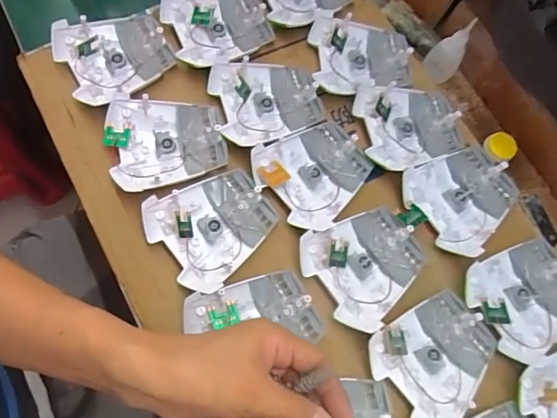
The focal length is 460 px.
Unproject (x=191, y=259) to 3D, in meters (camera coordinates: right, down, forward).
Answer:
(-0.079, 0.046, 0.415)

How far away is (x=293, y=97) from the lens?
48.5cm

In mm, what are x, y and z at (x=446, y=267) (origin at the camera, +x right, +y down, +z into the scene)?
(161, 56, 452)

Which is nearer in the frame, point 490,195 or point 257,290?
point 257,290

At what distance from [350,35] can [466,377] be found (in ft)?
1.206

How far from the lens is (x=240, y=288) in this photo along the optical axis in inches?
16.28

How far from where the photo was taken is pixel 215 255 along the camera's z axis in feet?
1.391

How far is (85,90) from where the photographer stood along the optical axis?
1.466 feet

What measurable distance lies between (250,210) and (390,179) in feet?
0.489

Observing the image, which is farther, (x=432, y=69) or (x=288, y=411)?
(x=432, y=69)

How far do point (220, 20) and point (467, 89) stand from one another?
290 millimetres

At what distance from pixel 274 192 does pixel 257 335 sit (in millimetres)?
162

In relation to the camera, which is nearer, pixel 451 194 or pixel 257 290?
pixel 257 290

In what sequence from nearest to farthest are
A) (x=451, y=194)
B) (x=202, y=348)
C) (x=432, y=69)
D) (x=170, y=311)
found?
(x=202, y=348)
(x=170, y=311)
(x=451, y=194)
(x=432, y=69)

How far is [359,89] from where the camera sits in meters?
0.481

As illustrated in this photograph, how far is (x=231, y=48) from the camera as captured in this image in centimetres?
48.6

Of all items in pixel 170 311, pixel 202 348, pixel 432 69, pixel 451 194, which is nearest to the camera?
pixel 202 348

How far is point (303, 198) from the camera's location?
45.1 cm

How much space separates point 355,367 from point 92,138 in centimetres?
33.0

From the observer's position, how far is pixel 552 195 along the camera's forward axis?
509 millimetres

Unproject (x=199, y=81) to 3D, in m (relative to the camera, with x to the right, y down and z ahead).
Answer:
(-0.082, -0.130, 0.471)

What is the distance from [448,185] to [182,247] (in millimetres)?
277

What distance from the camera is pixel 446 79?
0.533 m
